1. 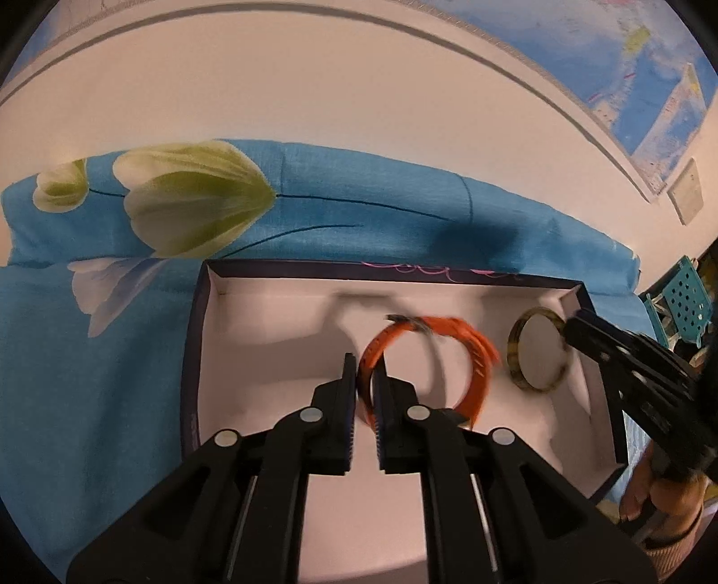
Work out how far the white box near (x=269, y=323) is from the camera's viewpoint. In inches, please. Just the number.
5.3

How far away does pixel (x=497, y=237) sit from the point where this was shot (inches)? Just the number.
8.6

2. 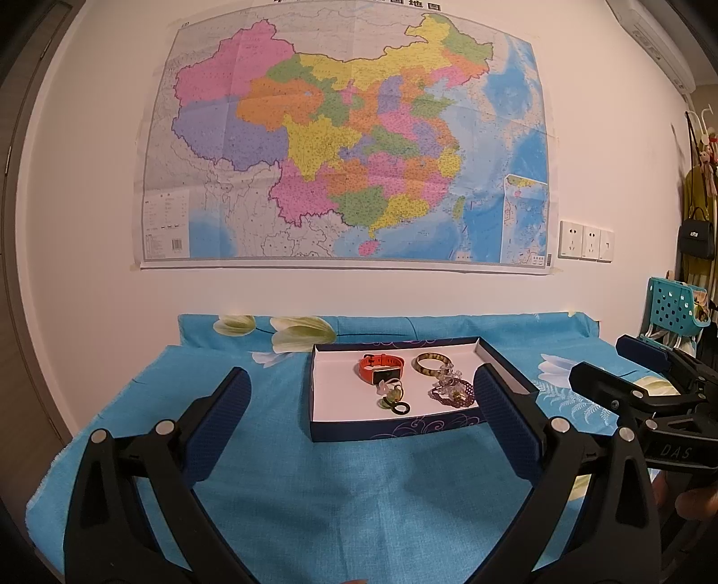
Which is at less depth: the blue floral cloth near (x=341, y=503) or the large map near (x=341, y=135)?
blue floral cloth

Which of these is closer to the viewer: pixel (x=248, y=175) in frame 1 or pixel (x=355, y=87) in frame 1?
pixel (x=355, y=87) in frame 1

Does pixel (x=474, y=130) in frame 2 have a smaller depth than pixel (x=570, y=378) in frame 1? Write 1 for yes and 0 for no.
0

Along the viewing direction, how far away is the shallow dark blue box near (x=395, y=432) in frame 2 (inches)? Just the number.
10.7

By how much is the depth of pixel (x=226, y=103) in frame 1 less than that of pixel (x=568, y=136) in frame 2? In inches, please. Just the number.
13.0

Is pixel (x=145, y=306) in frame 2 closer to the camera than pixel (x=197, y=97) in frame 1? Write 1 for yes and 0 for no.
0

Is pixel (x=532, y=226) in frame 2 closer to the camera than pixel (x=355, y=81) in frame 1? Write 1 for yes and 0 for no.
0

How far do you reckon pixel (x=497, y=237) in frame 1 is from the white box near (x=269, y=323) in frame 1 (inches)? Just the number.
7.7

